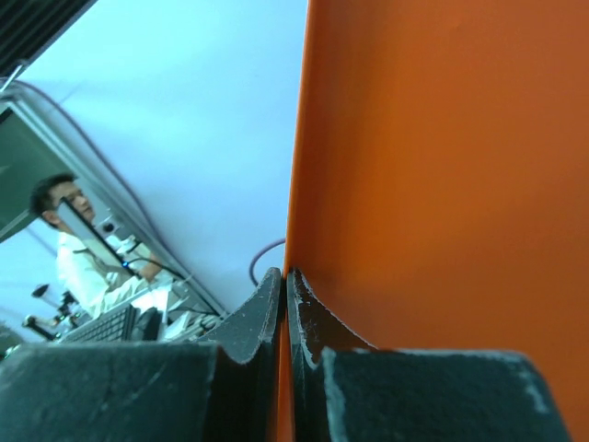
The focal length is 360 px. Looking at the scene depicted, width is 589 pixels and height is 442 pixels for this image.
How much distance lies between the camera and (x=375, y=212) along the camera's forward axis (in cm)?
16.2

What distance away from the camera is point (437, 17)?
158 mm

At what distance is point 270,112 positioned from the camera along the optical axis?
0.760 metres

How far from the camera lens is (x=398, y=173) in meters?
0.161

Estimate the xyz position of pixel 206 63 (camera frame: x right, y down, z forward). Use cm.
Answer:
(-17.6, -32.3, 72.0)

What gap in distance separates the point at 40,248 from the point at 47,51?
2.959 meters

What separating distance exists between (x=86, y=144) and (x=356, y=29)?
2.621ft

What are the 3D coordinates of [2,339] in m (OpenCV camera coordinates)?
(-2.241, 0.884, 2.735)

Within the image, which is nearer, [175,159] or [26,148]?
[175,159]

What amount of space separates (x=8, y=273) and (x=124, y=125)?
9.678 ft

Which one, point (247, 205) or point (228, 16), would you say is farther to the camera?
point (247, 205)

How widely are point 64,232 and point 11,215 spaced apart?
2.365 meters

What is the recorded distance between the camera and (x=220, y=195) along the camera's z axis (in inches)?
32.84

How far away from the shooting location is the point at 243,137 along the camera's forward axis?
780mm

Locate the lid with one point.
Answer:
(442,166)

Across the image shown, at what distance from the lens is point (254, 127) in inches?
30.40

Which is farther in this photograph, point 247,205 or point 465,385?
point 247,205

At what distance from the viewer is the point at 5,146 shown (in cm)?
301.8
